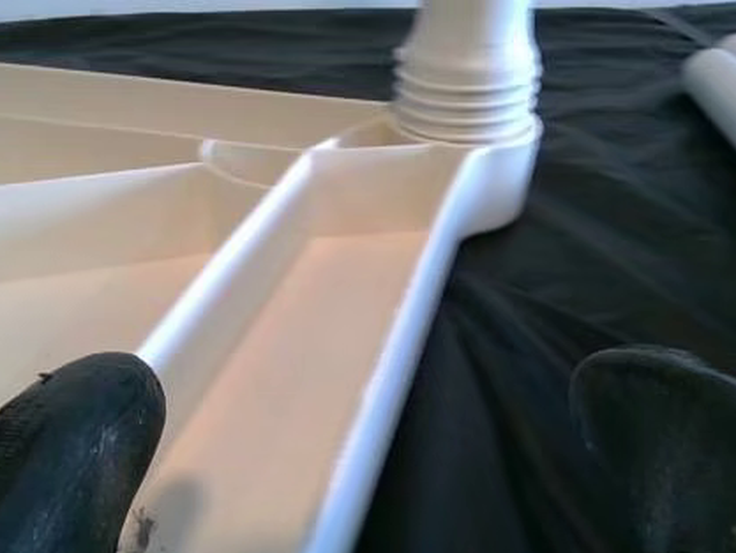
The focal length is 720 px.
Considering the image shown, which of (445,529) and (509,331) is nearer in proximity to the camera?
(445,529)

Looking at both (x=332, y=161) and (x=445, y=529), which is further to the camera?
(x=332, y=161)

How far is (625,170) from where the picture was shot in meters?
0.326

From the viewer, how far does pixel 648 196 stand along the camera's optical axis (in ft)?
0.995

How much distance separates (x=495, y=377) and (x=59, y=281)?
0.139 meters

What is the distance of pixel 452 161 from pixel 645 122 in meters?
0.184

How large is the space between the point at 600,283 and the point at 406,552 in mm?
132

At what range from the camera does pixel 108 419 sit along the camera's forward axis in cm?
7.8

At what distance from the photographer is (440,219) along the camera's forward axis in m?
0.227

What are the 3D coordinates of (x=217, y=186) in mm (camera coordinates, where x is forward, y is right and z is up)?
(210, -45, 27)

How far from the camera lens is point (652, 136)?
0.372 m

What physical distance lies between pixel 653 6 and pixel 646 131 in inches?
12.60

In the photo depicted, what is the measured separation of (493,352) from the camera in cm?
21.3

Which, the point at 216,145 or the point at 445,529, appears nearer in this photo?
the point at 445,529

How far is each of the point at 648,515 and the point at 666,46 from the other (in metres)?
0.484

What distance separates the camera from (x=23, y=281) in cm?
22.3

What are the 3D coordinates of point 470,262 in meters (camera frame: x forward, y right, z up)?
(0.259, 0.036, 0.005)

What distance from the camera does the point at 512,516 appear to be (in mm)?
161

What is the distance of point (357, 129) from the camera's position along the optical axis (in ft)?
0.828

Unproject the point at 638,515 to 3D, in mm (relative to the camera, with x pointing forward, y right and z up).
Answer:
(92, 34, -30)

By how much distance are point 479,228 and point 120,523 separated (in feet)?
0.667
